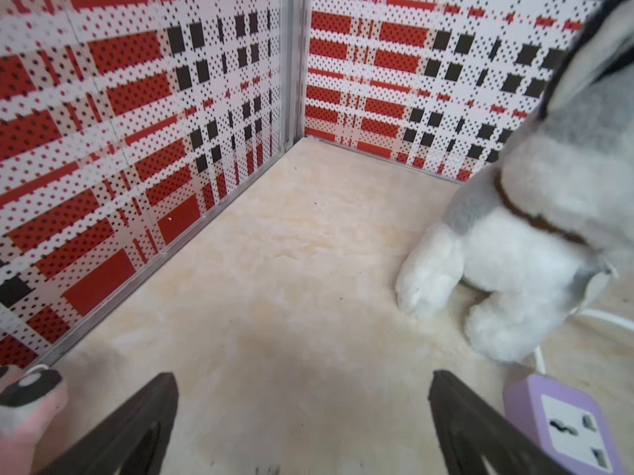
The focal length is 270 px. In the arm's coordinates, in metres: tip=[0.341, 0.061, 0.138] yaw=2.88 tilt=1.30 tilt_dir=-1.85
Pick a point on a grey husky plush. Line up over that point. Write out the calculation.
Grey husky plush: pixel (569, 210)
Where the gripper would land: (287, 463)
Gap right in the picture ≈ 0.148 m
Gap up in the picture ≈ 0.083 m
Picture right, in the arm's axes = (cos(yaw), sin(yaw)) = (cos(2.88), sin(2.88)) = (-0.966, 0.259)
Picture up, in the arm's axes = (-sin(yaw), cos(yaw)) = (-0.259, -0.966)
Move = gap right · picture right + gap up · picture up = 0.148 · (-0.966, 0.259) + 0.083 · (-0.259, -0.966) = (-0.164, -0.042) m
New position = tip + move = (0.341, 0.061) + (-0.164, -0.042) = (0.177, 0.019) m
Length of the move = √((-0.164)² + (-0.042)²) = 0.169 m
Already lined up (within 0.02 m)? 0.169 ≥ 0.02, so no
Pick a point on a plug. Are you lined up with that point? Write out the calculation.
Plug: pixel (558, 416)
Where the gripper would land: (287, 463)
Gap right in the picture ≈ 0.190 m
Gap up in the picture ≈ 0.022 m
Picture right, in the arm's axes = (cos(yaw), sin(yaw)) = (cos(2.88), sin(2.88)) = (-0.966, 0.259)
Picture up, in the arm's axes = (-sin(yaw), cos(yaw)) = (-0.259, -0.966)
Move = gap right · picture right + gap up · picture up = 0.190 · (-0.966, 0.259) + 0.022 · (-0.259, -0.966) = (-0.189, 0.028) m
New position = tip + move = (0.341, 0.061) + (-0.189, 0.028) = (0.152, 0.089) m
Length of the move = √((-0.189)² + 0.028²) = 0.191 m
Lined up (within 0.02 m)? 0.191 ≥ 0.02, so no
